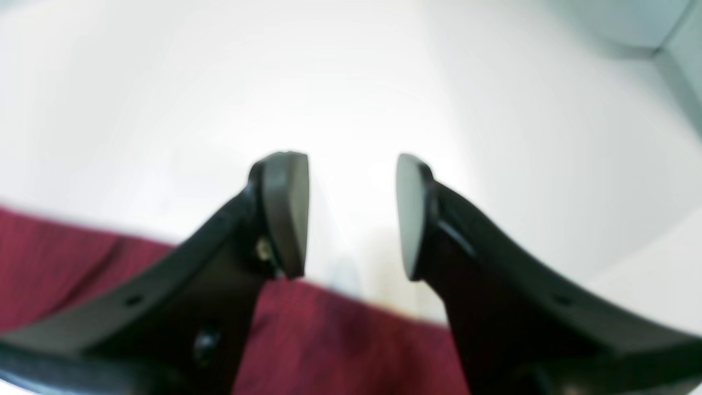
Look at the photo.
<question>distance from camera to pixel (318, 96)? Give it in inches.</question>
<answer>7.7 in.</answer>
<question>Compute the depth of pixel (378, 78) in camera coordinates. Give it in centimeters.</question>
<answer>Approximately 20.3 cm.</answer>
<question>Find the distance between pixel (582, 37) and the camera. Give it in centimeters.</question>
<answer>Around 22.7 cm.</answer>
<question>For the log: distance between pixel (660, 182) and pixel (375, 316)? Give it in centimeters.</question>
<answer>It's about 18.2 cm.</answer>
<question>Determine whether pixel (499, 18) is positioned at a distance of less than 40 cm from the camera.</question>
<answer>yes</answer>
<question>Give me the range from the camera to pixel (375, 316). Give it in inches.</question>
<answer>About 5.4 in from the camera.</answer>
